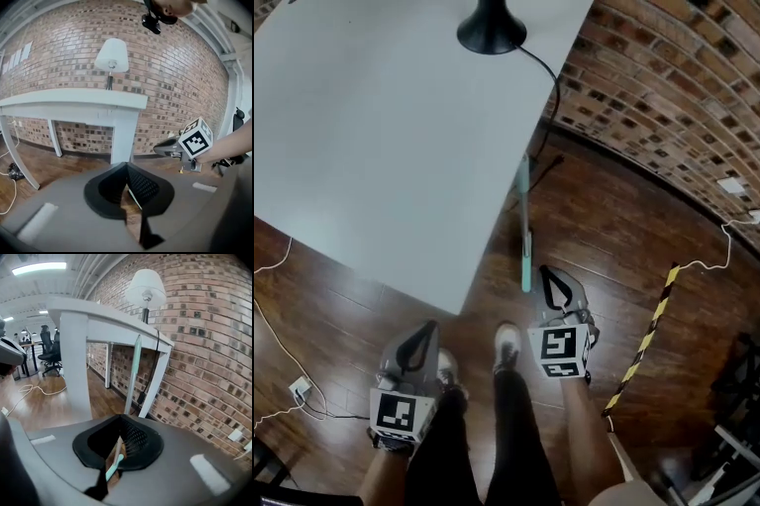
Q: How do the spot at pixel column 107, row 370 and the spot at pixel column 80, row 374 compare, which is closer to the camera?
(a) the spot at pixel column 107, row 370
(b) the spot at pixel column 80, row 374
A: b
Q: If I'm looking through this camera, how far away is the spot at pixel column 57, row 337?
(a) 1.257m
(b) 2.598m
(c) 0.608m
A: a
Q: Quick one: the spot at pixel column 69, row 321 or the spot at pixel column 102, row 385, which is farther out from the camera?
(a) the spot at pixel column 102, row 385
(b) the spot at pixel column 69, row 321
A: a
